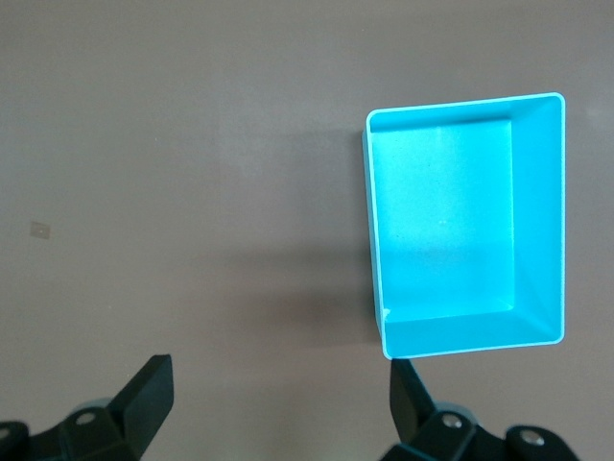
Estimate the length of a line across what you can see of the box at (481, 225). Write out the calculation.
Actual size ≈ 24.2 cm
Edges: (370, 233), (564, 220)
Size in pixels = √((564 - 370)² + (233 - 220)²) = 194 px
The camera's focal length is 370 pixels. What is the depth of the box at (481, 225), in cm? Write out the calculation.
Distance = focal length · actual size / size in pixels = 370 · 24.2 / 194 = 46.2 cm
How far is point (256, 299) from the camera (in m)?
0.579
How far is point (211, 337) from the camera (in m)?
0.587
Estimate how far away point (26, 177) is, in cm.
54.9
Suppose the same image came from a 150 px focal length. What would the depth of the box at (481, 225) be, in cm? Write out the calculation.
Distance = focal length · actual size / size in pixels = 150 · 24.2 / 194 = 18.7 cm
